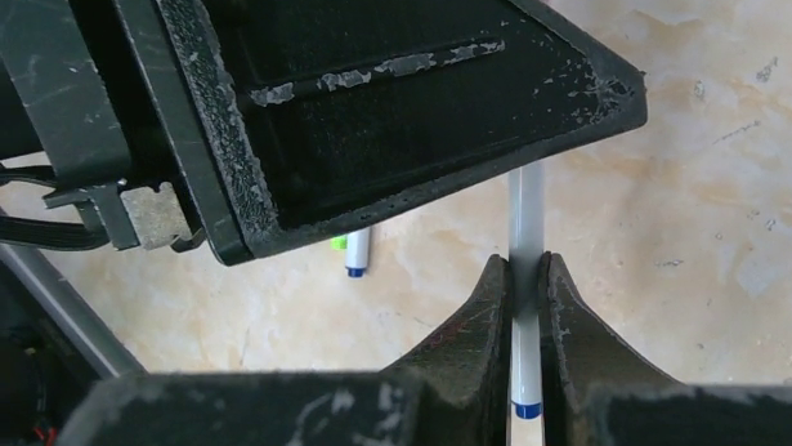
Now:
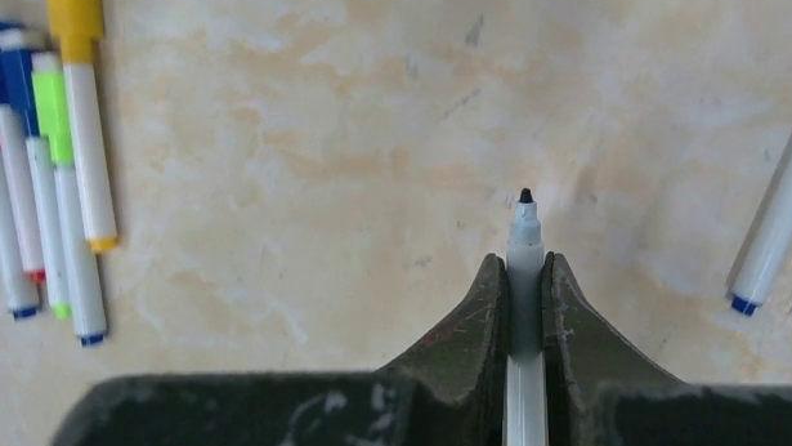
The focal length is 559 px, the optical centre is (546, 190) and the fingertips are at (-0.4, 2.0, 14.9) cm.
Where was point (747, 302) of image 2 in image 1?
out of view
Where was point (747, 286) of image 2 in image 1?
out of view
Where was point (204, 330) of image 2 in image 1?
[453, 283]
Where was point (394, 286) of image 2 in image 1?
[643, 279]
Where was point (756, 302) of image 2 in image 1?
out of view
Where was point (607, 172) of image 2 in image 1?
out of view
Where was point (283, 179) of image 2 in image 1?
[557, 167]
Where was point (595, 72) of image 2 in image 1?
out of view
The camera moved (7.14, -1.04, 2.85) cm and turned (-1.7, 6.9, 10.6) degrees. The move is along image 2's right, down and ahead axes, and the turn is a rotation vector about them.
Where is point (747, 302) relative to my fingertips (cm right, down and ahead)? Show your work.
Same point in image 1: out of view, so can't triangulate
Depth ≈ 16.7 cm
Right of the camera = (x - centre x) * depth / focal length = (747 - 546) * 16.7 / 559 = 6.0 cm
Down from the camera = (y - centre y) * depth / focal length = (302 - 190) * 16.7 / 559 = 3.3 cm
Offset = (right, down, depth) - fingertips = (6.0, 3.3, 16.7) - (-0.4, 2.0, 14.9) = (6.4, 1.3, 1.8) cm
Between the fingers? no
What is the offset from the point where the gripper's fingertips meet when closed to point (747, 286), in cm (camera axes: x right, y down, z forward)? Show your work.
Same point in image 1: out of view, so can't triangulate
Depth ≈ 16.7 cm
Right of the camera = (x - centre x) * depth / focal length = (747 - 546) * 16.7 / 559 = 6.0 cm
Down from the camera = (y - centre y) * depth / focal length = (286 - 190) * 16.7 / 559 = 2.9 cm
Offset = (right, down, depth) - fingertips = (6.0, 2.9, 16.7) - (-0.4, 2.0, 14.9) = (6.4, 0.9, 1.8) cm
Between the fingers? no
